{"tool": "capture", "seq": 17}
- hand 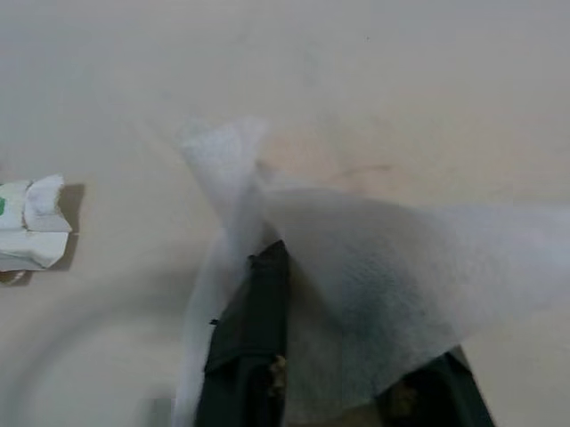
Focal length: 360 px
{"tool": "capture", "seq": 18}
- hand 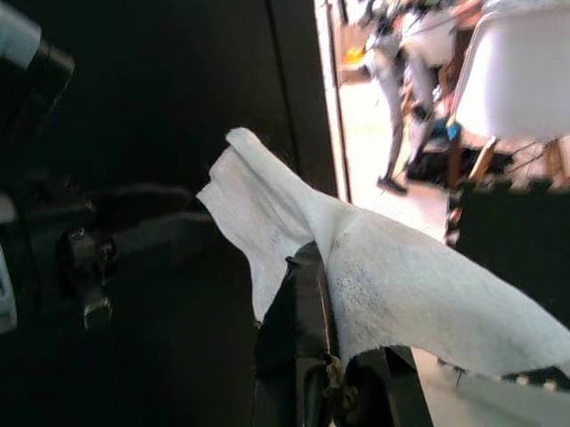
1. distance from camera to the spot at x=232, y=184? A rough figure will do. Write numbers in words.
one hundred fifty-one millimetres
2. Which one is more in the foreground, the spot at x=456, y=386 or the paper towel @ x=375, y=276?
the paper towel @ x=375, y=276
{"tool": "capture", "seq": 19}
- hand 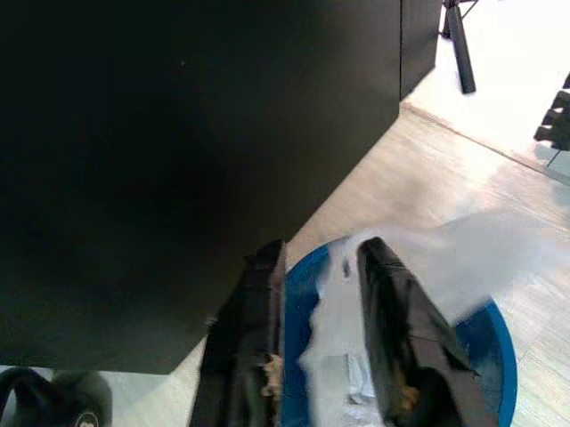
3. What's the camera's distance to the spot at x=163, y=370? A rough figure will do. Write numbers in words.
six hundred fifty-four millimetres
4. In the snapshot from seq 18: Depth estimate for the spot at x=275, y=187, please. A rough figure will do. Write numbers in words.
one hundred nineteen millimetres
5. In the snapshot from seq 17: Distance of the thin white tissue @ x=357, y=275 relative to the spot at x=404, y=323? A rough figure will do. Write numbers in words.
twelve millimetres
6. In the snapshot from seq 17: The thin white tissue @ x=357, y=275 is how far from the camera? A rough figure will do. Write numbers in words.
sixty-eight millimetres
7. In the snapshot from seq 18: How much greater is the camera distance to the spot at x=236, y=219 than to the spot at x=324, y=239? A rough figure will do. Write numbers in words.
sixty-seven millimetres
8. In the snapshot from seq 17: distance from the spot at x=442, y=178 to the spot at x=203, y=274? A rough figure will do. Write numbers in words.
sixty-three millimetres
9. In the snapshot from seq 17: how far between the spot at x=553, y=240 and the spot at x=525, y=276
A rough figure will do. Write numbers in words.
ten millimetres
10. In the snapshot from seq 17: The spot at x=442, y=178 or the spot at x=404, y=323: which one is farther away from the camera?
the spot at x=442, y=178
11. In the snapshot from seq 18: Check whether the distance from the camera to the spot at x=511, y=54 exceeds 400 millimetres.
yes
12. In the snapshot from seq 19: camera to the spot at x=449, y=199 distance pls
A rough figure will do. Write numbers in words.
seven hundred eighteen millimetres
